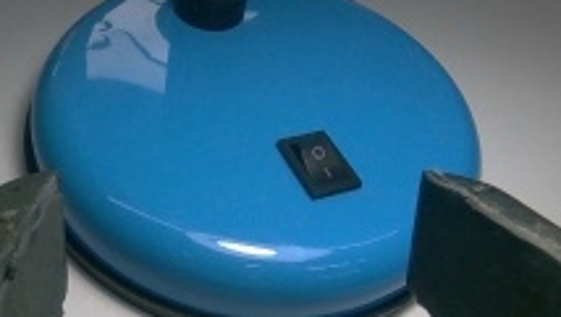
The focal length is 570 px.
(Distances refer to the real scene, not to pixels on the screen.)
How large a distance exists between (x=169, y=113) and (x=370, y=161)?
5.7cm

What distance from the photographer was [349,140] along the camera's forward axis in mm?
165

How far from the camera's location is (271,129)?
0.162 meters

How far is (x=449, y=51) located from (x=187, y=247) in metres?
0.165

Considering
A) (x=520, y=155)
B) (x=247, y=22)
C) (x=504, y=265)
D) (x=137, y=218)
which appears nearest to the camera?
(x=504, y=265)

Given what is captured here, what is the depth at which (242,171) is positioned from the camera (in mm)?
150

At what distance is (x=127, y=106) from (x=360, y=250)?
0.244 ft

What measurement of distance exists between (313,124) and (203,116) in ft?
0.103

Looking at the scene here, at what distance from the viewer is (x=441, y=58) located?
0.821 ft

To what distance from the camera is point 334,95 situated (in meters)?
0.177

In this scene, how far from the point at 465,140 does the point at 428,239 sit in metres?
0.086

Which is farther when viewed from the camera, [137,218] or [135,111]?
[135,111]

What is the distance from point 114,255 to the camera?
0.448 ft

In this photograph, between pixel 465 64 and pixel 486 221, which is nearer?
pixel 486 221

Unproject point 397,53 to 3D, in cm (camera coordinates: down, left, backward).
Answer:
(-3.4, -3.7, -19.7)

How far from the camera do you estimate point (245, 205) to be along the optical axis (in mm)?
143

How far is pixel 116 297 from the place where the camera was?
0.470 feet

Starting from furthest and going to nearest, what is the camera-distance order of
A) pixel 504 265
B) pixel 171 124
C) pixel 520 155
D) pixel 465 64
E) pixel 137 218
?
1. pixel 465 64
2. pixel 520 155
3. pixel 171 124
4. pixel 137 218
5. pixel 504 265

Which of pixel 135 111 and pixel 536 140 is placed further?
pixel 536 140

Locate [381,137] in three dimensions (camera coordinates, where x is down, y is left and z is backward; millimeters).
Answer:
(-6, -27, -169)

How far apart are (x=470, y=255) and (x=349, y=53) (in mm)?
114

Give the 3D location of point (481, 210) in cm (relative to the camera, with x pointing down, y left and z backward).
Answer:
(0.8, -2.8, -8.7)

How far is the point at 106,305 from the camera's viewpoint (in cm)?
14.1
